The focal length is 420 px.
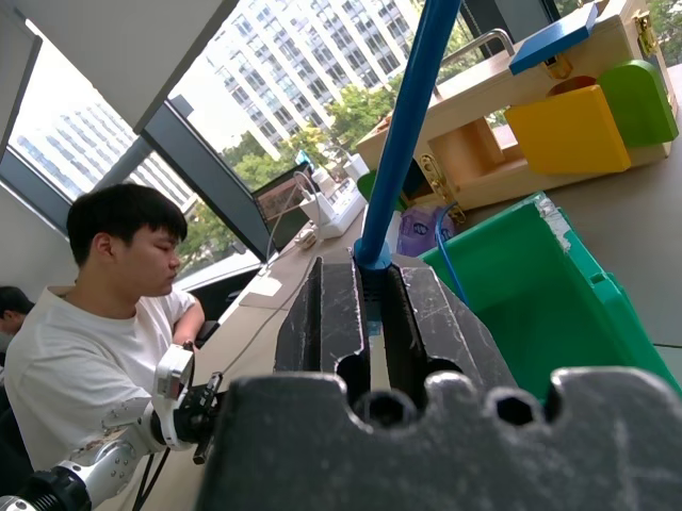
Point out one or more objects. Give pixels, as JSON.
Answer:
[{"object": "blue cable", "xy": [409, 116]}]

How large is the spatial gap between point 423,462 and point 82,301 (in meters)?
0.885

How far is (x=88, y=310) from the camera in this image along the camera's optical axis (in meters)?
0.780

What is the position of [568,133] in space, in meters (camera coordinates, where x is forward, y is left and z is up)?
(0.376, -0.208, 0.108)

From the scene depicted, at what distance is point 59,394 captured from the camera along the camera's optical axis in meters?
0.679

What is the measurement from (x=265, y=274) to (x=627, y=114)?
71.0cm

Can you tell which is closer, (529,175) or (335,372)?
(335,372)

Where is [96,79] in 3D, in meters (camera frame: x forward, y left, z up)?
(1.259, 0.730, 0.528)

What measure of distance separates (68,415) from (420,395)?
31.65 inches

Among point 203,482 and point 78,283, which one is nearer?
point 203,482

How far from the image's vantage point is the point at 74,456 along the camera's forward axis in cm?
42.9

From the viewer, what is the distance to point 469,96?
1.478 feet

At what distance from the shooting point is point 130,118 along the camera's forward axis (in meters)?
1.280

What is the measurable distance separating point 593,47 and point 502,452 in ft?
1.388

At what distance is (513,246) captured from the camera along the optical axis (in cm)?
35.2

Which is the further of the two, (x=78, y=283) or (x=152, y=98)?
(x=152, y=98)

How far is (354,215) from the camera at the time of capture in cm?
81.6

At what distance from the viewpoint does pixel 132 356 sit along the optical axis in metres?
0.794
